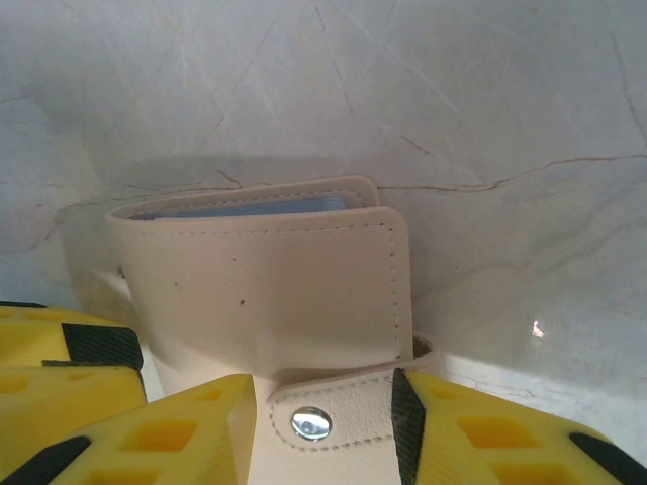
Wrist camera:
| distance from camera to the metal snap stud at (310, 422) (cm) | 10 |
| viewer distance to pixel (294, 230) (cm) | 9 |
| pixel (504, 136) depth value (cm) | 8 |
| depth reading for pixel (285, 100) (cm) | 9 |
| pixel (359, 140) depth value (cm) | 9 |
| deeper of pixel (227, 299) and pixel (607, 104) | pixel (227, 299) |
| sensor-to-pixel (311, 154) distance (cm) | 9 |
